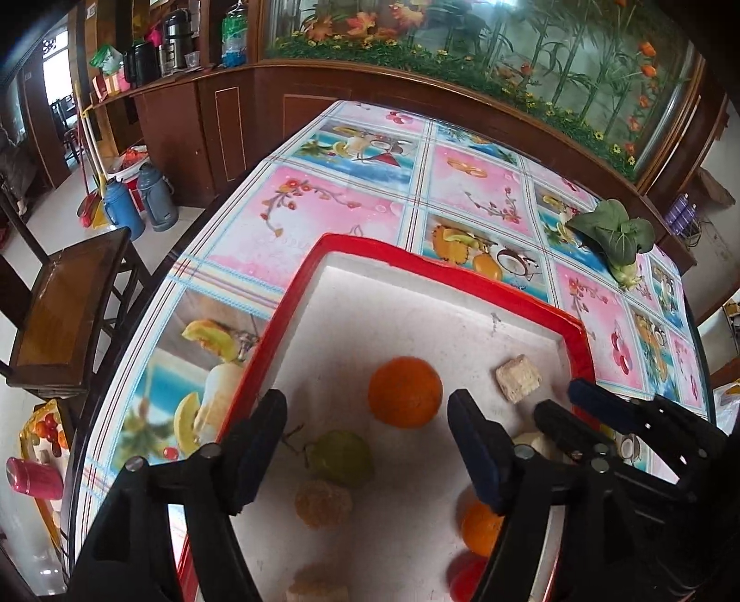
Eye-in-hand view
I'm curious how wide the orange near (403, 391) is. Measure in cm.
Approx. 3.6 cm
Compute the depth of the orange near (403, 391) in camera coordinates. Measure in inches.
Approx. 4.9 in
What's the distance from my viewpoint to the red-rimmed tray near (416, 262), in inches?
Approx. 6.6 in
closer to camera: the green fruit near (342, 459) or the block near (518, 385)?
The green fruit
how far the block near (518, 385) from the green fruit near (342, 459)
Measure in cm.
Approx. 10.8 cm
